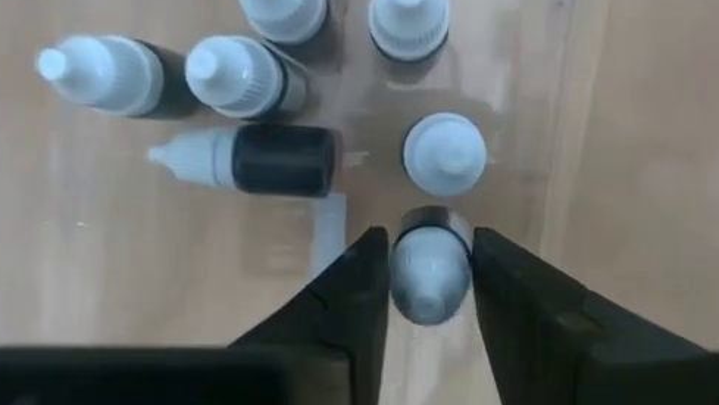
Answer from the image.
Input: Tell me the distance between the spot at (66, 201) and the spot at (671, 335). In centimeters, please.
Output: Approximately 16.7cm.
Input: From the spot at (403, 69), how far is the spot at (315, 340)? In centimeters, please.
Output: Approximately 9.5cm.
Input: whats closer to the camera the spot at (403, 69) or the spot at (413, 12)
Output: The spot at (413, 12).
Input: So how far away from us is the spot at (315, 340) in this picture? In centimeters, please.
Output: Approximately 5.9cm.
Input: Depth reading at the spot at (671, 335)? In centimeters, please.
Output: Approximately 6.2cm.
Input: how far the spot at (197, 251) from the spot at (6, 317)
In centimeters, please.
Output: Approximately 7.5cm.
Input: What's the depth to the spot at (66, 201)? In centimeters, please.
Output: Approximately 15.7cm.
